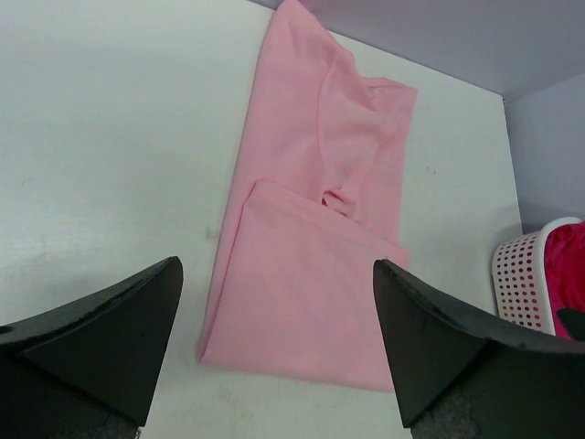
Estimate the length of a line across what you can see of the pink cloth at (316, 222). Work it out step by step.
True size ≈ 37.6 cm
Edge pixels: (295, 377), (341, 47)
Size in the image = √((341 - 295)² + (377 - 47)²) = 333 px
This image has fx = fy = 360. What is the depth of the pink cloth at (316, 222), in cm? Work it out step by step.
Depth = focal length · true size / size in the image = 360 · 37.6 / 333 = 40.6 cm
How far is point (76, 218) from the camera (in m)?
0.272
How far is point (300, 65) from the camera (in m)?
0.414
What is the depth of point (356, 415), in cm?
40.0
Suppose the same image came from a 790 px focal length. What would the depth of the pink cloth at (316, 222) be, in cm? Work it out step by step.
Depth = focal length · true size / size in the image = 790 · 37.6 / 333 = 89.2 cm
